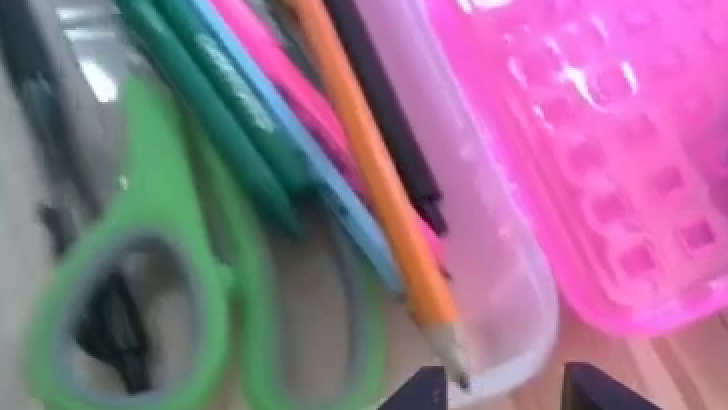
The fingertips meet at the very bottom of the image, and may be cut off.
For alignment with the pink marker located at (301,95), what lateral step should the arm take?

5 centimeters to the left

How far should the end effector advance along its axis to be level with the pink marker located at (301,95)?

8 centimeters

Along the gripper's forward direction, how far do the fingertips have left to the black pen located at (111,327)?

3 centimeters

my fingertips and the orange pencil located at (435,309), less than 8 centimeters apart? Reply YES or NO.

YES

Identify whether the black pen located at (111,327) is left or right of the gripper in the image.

left

